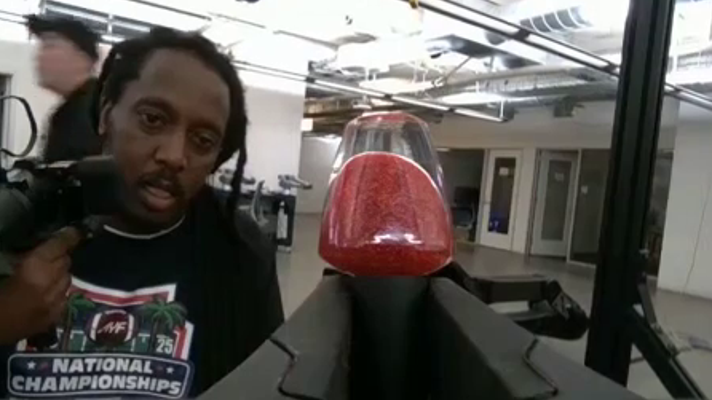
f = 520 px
<question>Give the depth of the red bottle at 387,214 relative to the camera. Use meters. No need to be exact.</question>
<answer>0.1</answer>
<question>Give the depth of the point at 131,8 relative to the camera. Use meters. No need to be exact.</question>
<answer>4.5</answer>
<question>Give the depth of the point at 679,141 relative to the camera. Use meters. No need to be exact.</question>
<answer>4.9</answer>
<question>Give the depth of the point at 201,61 relative to the camera. Use meters. No need to be exact.</question>
<answer>0.6</answer>
